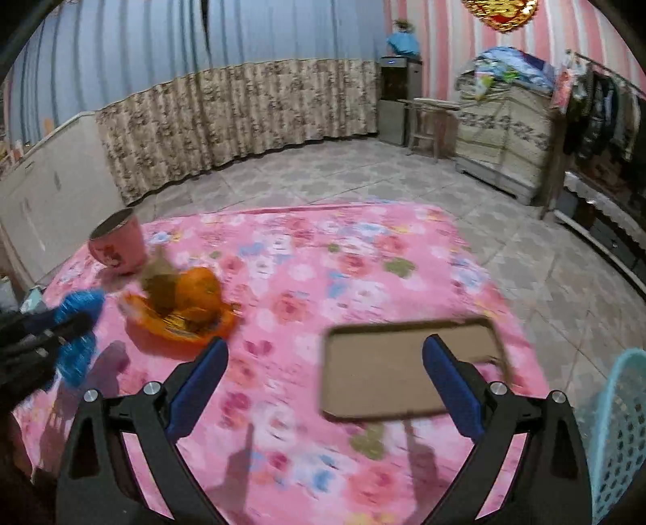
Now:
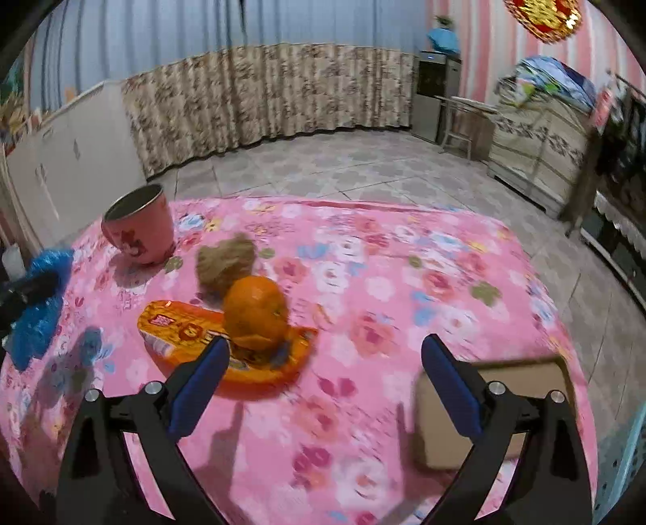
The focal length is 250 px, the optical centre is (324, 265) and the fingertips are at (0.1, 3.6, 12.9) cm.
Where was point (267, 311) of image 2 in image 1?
[201, 289]
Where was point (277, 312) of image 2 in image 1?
[210, 291]
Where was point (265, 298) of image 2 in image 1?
[201, 280]
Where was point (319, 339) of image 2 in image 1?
[247, 312]
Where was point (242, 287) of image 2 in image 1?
[188, 275]
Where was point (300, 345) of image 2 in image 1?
[229, 315]
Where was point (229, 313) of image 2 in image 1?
[179, 295]
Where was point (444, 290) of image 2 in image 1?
[358, 268]
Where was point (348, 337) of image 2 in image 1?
[270, 310]
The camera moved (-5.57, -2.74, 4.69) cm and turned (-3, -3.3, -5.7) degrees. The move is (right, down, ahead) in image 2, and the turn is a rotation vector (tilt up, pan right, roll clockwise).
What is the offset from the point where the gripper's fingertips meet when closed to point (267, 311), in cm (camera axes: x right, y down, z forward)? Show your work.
In image 1: (201, 289)
Lens distortion: too large to triangulate
Estimated depth ≈ 14.7 cm
Right of the camera ≈ -3.5 cm
Down from the camera ≈ 2.8 cm
Offset = (right, down, depth) − fingertips = (-3.5, 2.8, 14.7) − (0.1, 3.6, 12.9) = (-3.6, -0.8, 1.8) cm
Between the fingers? no
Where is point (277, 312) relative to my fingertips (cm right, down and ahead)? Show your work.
In image 1: (210, 291)
Lens distortion: too large to triangulate
Estimated depth ≈ 15.1 cm
Right of the camera ≈ -2.9 cm
Down from the camera ≈ 3.0 cm
Offset = (right, down, depth) − fingertips = (-2.9, 3.0, 15.1) − (0.1, 3.6, 12.9) = (-3.0, -0.6, 2.2) cm
Between the fingers? no
